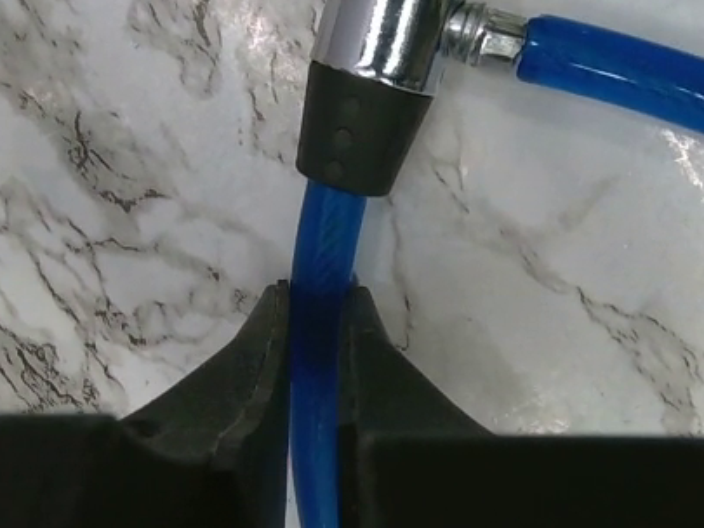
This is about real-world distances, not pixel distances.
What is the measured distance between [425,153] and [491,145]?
0.046 feet

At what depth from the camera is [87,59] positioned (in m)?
0.145

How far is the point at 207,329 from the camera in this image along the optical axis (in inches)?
6.28

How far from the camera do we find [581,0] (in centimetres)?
13.2

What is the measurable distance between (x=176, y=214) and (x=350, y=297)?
4.6cm

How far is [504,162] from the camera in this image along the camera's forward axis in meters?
0.142

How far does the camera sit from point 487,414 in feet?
0.521

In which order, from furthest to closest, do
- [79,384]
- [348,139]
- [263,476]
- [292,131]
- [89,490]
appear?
[79,384]
[292,131]
[348,139]
[263,476]
[89,490]

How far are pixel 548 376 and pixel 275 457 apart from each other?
75 mm

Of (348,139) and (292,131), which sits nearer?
(348,139)

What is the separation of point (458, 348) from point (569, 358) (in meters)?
0.025

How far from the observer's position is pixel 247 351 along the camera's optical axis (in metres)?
0.105

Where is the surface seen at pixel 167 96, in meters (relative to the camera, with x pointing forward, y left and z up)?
(0.145, 0.040, 0.036)

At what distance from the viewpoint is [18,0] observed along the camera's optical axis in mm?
142

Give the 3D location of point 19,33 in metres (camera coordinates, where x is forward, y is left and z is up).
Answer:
(0.144, 0.072, 0.050)

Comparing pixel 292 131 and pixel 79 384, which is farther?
pixel 79 384

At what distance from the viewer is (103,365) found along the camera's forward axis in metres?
0.165

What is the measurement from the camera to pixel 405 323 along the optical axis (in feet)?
0.507

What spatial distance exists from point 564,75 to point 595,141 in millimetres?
22

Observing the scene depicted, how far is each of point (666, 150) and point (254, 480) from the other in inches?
4.22

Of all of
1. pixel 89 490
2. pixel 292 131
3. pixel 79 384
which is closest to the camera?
pixel 89 490

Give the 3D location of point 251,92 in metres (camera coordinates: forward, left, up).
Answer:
(0.143, 0.022, 0.037)

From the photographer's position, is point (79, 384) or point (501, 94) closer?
point (501, 94)
